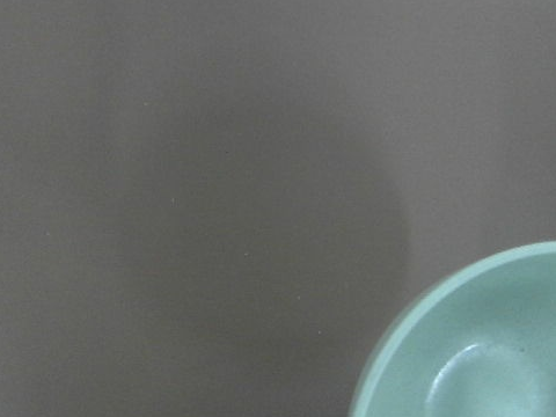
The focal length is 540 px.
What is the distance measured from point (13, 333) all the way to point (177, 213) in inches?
3.79

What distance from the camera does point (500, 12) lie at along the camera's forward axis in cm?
28.5

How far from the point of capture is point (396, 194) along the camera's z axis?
0.283 metres

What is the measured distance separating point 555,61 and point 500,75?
3.3 cm

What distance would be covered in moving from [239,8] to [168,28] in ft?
0.121

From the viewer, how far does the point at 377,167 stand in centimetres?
28.2

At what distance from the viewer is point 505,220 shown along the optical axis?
289 mm

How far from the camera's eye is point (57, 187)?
0.269m

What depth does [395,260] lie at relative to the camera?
0.932 feet

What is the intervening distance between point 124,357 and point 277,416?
8.3 cm

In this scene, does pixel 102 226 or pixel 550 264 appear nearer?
pixel 550 264

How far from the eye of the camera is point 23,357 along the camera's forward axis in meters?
0.270

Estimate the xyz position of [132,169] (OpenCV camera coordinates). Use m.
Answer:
(-0.072, -0.019, 0.272)

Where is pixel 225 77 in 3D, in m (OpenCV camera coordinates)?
(-0.027, -0.067, 0.274)

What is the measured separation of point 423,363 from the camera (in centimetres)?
19.5

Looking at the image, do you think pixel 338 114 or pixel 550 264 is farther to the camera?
pixel 338 114

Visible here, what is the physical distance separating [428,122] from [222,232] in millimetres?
123

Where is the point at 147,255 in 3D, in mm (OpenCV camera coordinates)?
(-65, 23, 274)

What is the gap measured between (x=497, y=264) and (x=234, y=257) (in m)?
0.137

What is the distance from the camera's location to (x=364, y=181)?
28.2 centimetres
